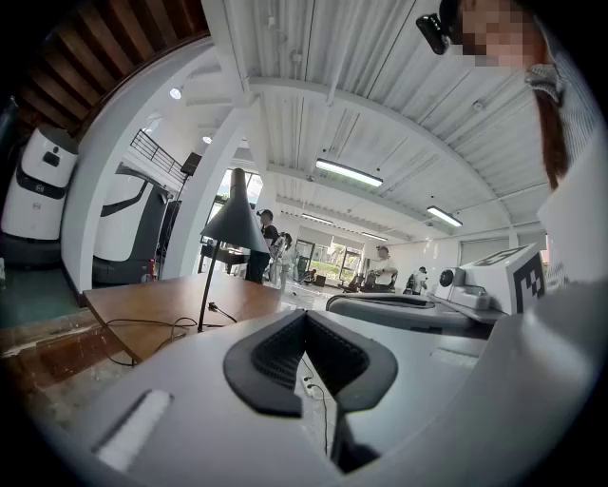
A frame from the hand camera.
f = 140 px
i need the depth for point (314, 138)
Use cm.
approximately 201.7 centimetres
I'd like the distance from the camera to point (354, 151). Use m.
approximately 2.076 metres
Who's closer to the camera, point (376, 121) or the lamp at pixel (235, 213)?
the lamp at pixel (235, 213)
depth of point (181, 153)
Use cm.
approximately 425.5 centimetres
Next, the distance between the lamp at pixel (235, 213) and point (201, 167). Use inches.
approximately 59.0 inches
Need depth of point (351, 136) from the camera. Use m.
approximately 1.789 metres
